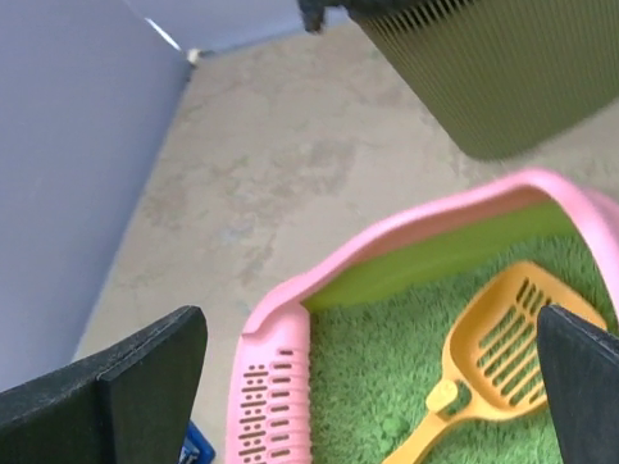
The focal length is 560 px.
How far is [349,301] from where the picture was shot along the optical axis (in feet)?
1.75

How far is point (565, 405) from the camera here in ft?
0.39

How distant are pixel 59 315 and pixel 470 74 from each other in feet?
2.25

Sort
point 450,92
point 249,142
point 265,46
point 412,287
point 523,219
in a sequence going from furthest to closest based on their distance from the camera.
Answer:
1. point 265,46
2. point 249,142
3. point 412,287
4. point 450,92
5. point 523,219

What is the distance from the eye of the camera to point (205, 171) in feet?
2.74

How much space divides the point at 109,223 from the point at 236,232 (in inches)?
11.51

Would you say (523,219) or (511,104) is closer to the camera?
(523,219)

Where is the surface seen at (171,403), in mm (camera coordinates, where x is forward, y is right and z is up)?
(126, -30, -38)

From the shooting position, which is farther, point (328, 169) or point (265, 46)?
point (265, 46)

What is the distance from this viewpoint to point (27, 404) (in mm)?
87

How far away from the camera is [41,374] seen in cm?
82.6

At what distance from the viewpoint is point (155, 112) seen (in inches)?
39.59

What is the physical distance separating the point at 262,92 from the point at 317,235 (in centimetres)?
29.7

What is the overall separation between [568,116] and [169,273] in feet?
1.75

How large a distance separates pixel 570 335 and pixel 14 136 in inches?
33.70

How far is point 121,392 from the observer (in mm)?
103

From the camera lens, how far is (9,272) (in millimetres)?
805

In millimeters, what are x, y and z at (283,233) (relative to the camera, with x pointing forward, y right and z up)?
(682, -29, -3)

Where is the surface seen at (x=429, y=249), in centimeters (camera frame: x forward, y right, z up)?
(45.9, 10.2, -1.4)

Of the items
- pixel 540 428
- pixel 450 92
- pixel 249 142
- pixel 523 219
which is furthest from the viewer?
pixel 249 142

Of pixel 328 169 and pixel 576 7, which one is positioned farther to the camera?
pixel 328 169

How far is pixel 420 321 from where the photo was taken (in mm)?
501

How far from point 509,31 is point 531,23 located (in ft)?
0.06
